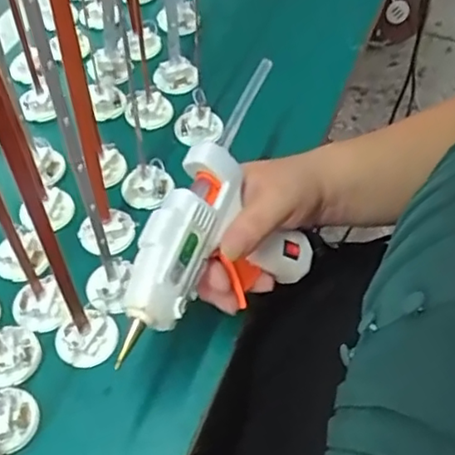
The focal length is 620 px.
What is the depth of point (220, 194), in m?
0.360
